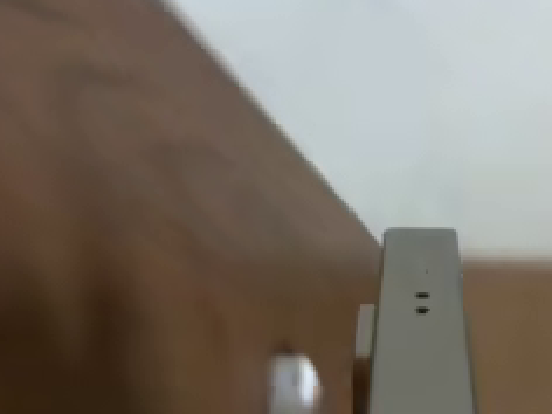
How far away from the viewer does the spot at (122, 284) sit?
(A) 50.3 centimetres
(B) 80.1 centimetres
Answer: (A)
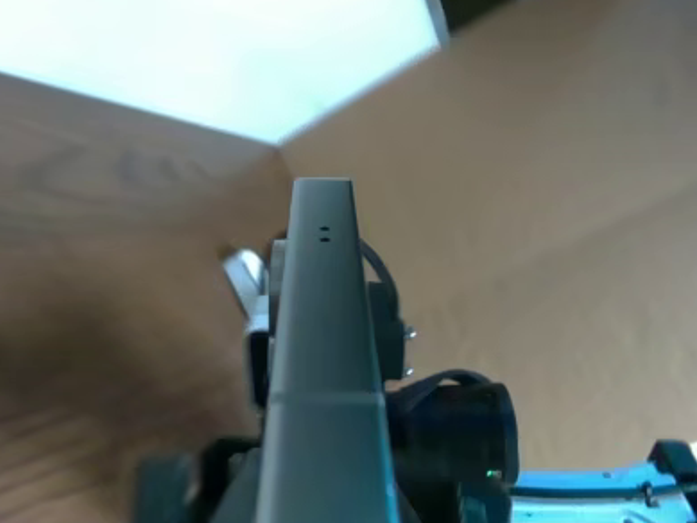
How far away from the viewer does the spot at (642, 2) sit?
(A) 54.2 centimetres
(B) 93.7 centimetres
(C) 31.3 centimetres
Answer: (B)
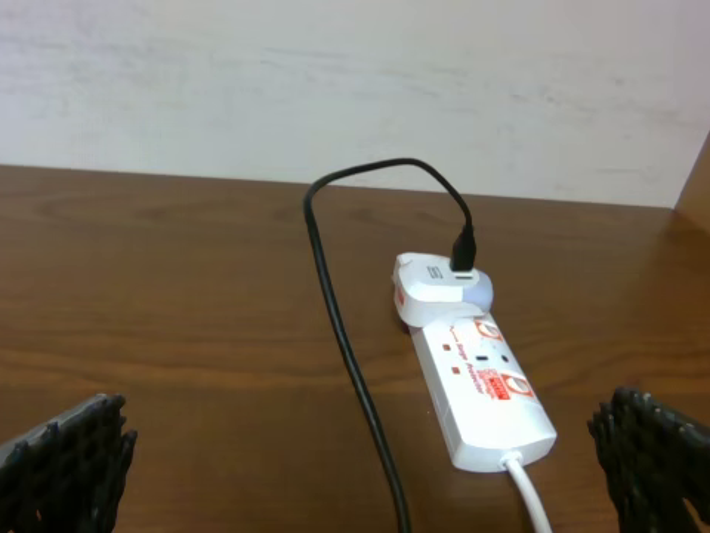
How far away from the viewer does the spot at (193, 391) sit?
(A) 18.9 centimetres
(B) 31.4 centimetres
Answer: (B)
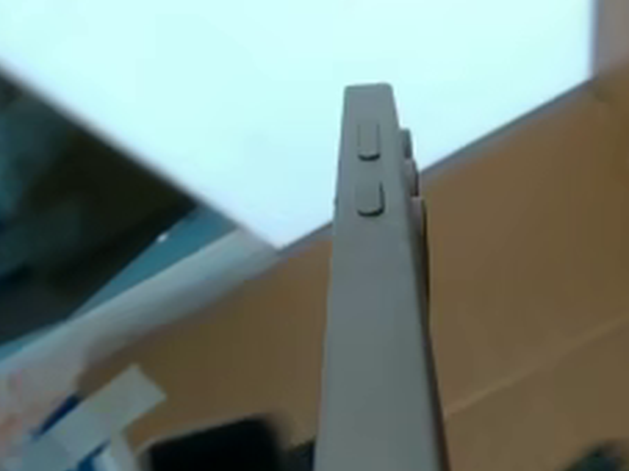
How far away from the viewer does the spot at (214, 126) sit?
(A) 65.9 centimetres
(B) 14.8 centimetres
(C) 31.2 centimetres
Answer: (A)
